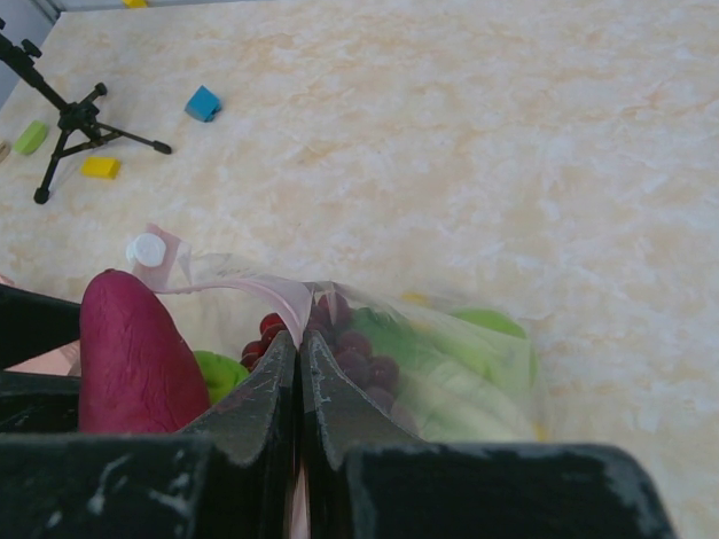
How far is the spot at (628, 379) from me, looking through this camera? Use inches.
approx. 15.4 inches
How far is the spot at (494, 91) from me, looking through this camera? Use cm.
approx. 53.1 centimeters
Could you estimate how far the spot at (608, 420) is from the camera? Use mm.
approx. 382 millimeters
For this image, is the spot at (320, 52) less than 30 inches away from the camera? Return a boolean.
true
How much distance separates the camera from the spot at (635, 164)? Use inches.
approx. 18.2 inches
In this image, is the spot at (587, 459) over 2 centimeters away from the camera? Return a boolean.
true
